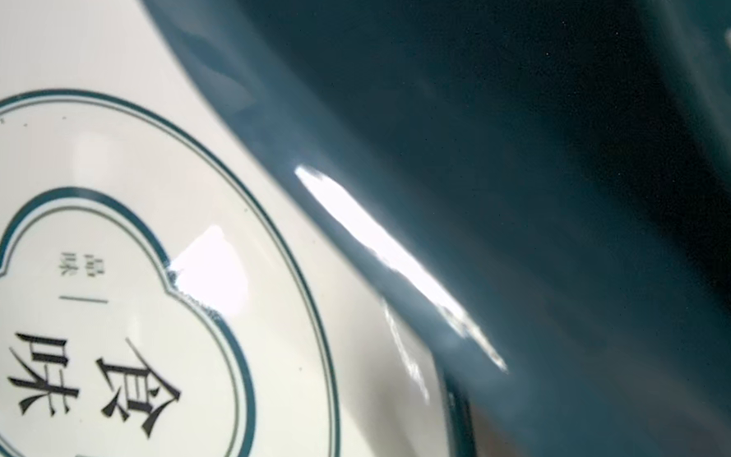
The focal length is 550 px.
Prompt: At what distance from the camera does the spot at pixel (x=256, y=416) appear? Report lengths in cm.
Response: 12.6 centimeters

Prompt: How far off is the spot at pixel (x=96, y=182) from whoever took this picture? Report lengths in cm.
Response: 12.7 centimeters

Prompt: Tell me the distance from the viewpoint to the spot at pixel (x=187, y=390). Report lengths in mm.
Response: 131 millimeters

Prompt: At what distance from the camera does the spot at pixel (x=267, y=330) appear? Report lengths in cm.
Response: 12.0 centimeters

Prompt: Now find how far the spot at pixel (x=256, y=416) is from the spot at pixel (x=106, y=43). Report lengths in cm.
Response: 8.1 centimeters

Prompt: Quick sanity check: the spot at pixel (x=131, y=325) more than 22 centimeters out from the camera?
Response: no

